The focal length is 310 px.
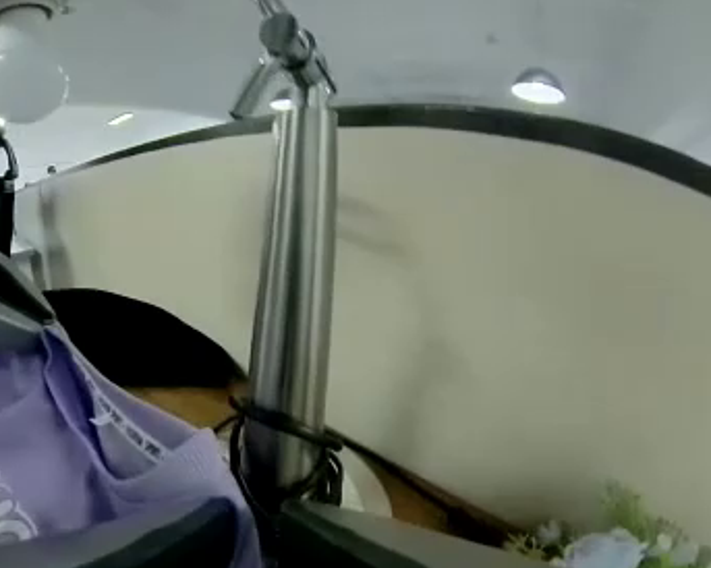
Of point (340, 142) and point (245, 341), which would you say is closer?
point (340, 142)

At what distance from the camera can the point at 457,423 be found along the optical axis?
21.4cm

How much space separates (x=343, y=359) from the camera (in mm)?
255

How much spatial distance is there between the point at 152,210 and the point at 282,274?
1.165ft

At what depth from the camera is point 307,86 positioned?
0.10 meters

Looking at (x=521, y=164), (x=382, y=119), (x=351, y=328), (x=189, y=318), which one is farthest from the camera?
(x=189, y=318)

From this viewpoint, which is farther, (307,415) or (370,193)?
(370,193)

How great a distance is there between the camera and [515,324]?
0.19m

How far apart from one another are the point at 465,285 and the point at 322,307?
0.12 metres

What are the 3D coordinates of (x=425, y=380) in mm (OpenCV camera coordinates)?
(53, 67, 223)

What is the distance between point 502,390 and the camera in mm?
198

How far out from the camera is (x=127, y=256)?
0.41 metres

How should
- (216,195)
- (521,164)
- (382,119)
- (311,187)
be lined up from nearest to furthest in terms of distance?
1. (311,187)
2. (521,164)
3. (382,119)
4. (216,195)

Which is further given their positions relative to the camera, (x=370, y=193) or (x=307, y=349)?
(x=370, y=193)

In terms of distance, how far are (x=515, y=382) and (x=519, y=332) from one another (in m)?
0.03

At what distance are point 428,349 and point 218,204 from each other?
0.24m

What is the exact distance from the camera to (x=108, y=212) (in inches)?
16.92

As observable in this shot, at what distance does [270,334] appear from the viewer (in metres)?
0.12

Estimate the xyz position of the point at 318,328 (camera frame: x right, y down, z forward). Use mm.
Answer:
(-14, 17, 118)

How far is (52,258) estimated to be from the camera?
687 mm

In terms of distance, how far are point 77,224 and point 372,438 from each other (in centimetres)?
73.3

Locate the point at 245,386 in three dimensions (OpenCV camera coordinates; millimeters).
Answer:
(-114, 108, 305)

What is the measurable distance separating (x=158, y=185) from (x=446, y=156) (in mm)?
334
